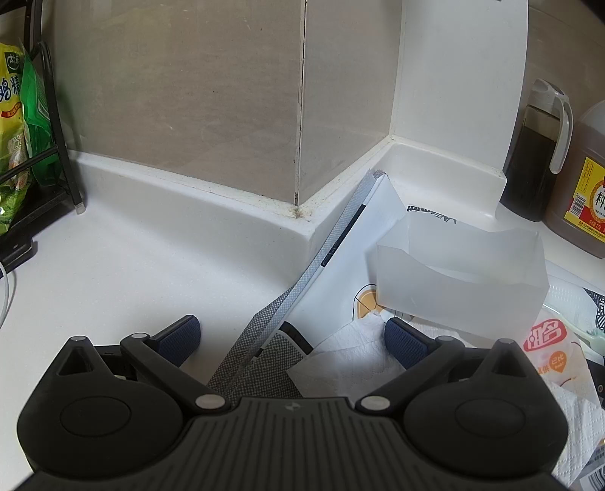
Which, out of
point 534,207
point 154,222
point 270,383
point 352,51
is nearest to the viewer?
point 270,383

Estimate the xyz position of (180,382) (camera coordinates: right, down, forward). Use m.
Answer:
(-0.032, 0.036, 0.068)

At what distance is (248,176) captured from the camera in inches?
6.20

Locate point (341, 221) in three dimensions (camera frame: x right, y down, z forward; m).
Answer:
(0.029, -0.020, 0.177)

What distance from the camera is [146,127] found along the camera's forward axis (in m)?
0.18

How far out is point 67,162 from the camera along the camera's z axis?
8.92 inches

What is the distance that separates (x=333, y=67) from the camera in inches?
5.15

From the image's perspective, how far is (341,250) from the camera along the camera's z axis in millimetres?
159

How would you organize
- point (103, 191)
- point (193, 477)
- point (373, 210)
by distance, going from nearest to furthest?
point (193, 477)
point (373, 210)
point (103, 191)

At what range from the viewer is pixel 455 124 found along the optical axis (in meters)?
0.26

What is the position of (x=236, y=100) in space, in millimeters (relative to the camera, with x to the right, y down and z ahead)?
(-31, -80, 132)

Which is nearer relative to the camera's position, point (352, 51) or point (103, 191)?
point (352, 51)

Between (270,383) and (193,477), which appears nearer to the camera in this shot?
(193,477)

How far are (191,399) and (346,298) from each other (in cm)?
10.9

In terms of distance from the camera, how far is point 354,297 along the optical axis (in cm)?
15.9

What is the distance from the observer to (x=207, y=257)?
7.81 inches

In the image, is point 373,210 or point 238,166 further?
point 373,210

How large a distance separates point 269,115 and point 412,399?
13.3 centimetres

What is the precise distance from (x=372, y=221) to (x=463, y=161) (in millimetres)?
187

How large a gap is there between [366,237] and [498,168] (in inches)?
8.98

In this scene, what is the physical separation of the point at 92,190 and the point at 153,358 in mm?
291

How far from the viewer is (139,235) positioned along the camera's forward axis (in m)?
0.23

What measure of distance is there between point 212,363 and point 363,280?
0.10 meters
